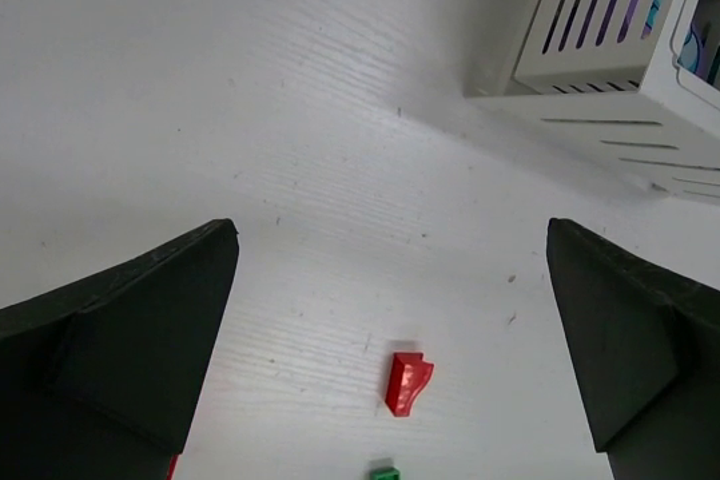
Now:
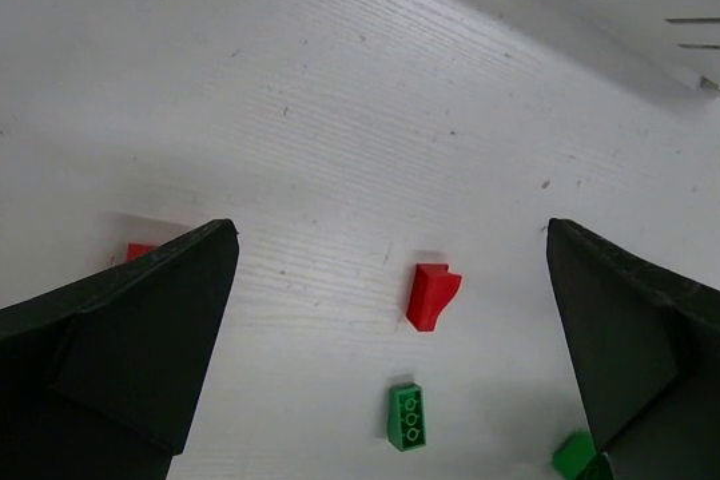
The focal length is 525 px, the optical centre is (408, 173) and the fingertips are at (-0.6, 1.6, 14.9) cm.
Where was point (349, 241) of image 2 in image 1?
[332, 332]
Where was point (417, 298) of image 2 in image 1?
[394, 384]
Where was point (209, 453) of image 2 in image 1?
out of view
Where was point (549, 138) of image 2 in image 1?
[512, 238]
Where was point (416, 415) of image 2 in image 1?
out of view
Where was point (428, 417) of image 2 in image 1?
out of view
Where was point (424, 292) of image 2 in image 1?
[400, 378]
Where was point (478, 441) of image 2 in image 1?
out of view
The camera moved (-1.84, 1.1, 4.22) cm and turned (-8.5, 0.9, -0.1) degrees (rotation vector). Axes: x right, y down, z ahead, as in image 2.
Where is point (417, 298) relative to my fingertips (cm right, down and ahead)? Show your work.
Match in image 1: (394, 384)
Lens distortion: small
Without the rotation = (394, 384) rotated by (8.5, -0.9, 0.1) degrees = (386, 298)
Parallax in x = 386 - 417 = -31 px
Pixels from centre = 386 - 408 = -22 px
Depth = (focal length * move right - pixels from centre * move ahead) / parallax = (525 * (-1.84) - (-22) * 4.22) / (-31) = (-966 - (-92.84)) / (-31) = -873.16 / (-31) = 28.2 cm
Right of the camera = (x - centre x) * depth / focal length = (417 - 408) * 28.2 / 525 = 0.5 cm
Down from the camera = (y - centre y) * depth / focal length = (298 - 173) * 28.2 / 525 = 6.7 cm
From the fingertips = (right, down, depth) - fingertips = (0.5, 6.7, 28.2) - (-0.6, 1.6, 14.9) = (1.1, 5.1, 13.3) cm
Between the fingers? no
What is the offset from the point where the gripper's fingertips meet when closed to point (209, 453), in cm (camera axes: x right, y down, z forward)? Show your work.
Match in image 1: out of view, so can't triangulate
Depth by eye ≈ 25.4 cm
Right of the camera ≈ -9.8 cm
Down from the camera ≈ 13.7 cm
From the fingertips = (right, down, depth) - fingertips = (-9.8, 13.7, 25.4) - (-0.6, 1.6, 14.9) = (-9.2, 12.1, 10.5) cm
Between the fingers? no
